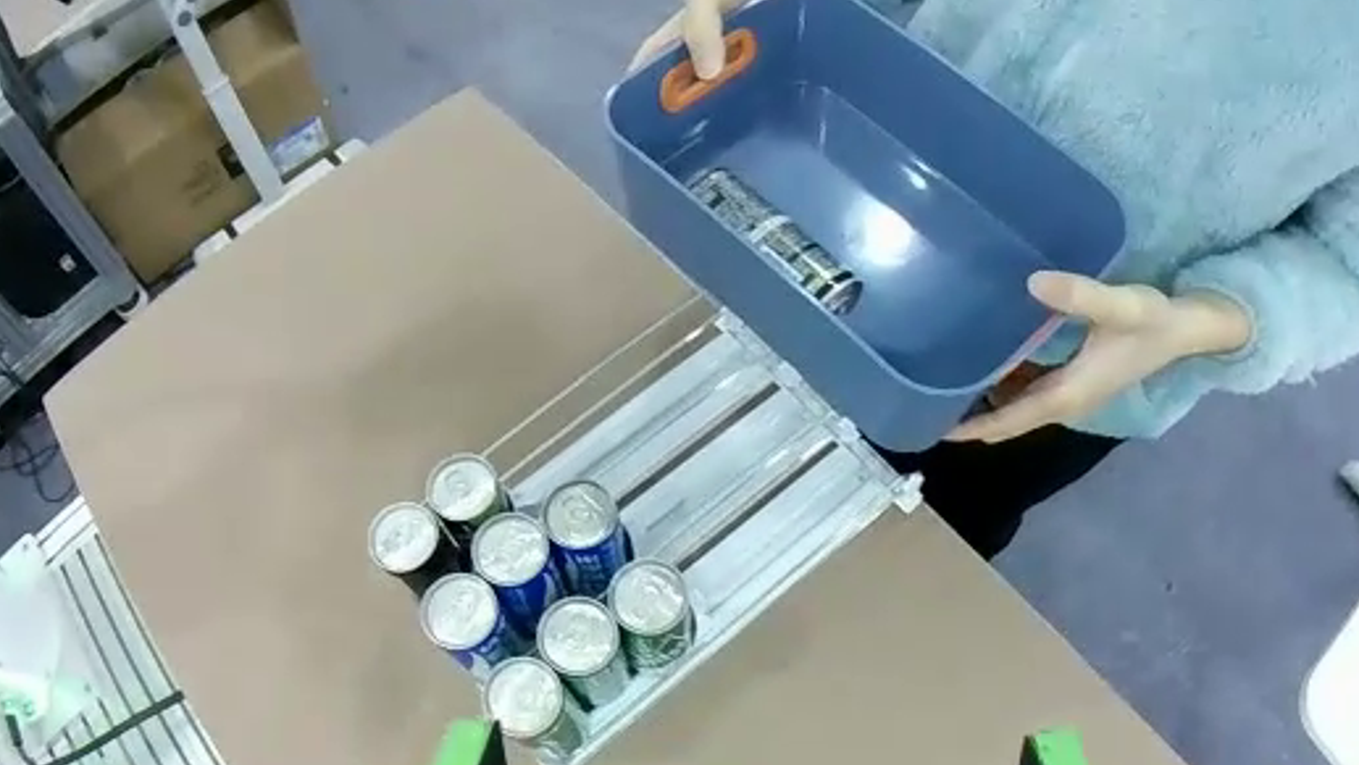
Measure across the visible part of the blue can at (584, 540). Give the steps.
True size ≈ 4.8 cm
Edges: (555, 553), (620, 525)
Size in the image = √((620 - 555)² + (553 - 525)²) = 71 px
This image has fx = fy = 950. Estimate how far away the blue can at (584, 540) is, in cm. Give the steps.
Distance = focal length · true size / size in the image = 950 · 4.8 / 71 = 64.2 cm
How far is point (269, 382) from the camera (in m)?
0.823
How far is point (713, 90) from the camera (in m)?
0.571
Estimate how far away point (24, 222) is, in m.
1.652
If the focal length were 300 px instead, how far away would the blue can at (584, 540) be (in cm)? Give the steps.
Distance = focal length · true size / size in the image = 300 · 4.8 / 71 = 20.3 cm
